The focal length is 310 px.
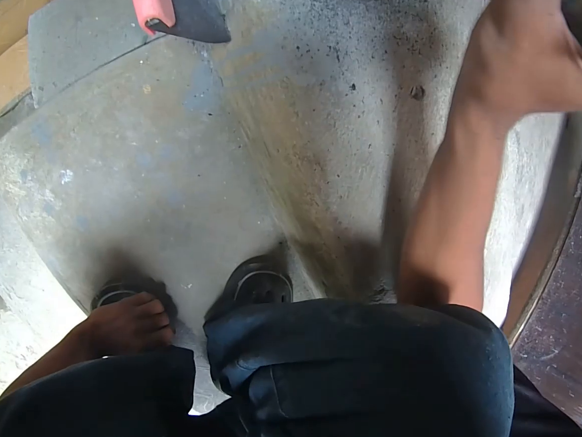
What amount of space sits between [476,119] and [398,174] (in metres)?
0.14

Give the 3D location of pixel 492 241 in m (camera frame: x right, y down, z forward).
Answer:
(0.299, 0.041, 0.388)

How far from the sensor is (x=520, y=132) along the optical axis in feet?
1.42

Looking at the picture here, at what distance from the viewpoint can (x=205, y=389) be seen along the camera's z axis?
0.53 m

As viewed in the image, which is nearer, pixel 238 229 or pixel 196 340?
pixel 238 229

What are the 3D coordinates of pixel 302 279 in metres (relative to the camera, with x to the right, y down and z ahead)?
(0.018, 0.104, 0.522)

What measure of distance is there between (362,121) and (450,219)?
0.347 ft

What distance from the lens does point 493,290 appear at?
45.1 centimetres

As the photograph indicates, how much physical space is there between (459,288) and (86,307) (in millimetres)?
483

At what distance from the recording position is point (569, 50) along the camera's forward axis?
0.07 m

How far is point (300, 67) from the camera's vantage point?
0.20m

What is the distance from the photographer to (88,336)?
31.5 centimetres

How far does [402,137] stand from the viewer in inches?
9.99

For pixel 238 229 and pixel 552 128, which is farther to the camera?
pixel 552 128

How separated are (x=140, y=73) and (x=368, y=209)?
0.992 feet

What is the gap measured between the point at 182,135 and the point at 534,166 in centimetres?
68.4

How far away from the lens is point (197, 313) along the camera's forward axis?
0.47 meters

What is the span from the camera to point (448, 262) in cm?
20.5

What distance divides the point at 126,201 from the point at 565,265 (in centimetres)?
77.7

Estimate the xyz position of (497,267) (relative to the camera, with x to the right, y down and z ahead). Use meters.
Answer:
(0.346, 0.091, 0.429)
